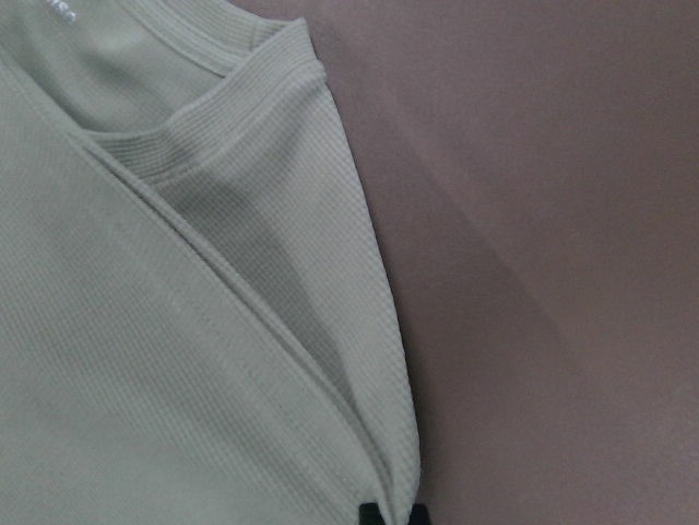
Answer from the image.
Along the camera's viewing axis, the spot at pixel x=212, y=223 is 0.195 m out.
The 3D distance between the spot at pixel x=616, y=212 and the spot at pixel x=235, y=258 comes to 0.140 m.
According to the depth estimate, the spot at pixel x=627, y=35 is 0.178 m from the camera.
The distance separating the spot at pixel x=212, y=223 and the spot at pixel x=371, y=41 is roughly 0.090 m.
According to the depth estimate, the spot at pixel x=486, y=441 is 0.182 m from the camera.
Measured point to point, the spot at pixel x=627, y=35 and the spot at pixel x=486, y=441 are 0.153 m apart.
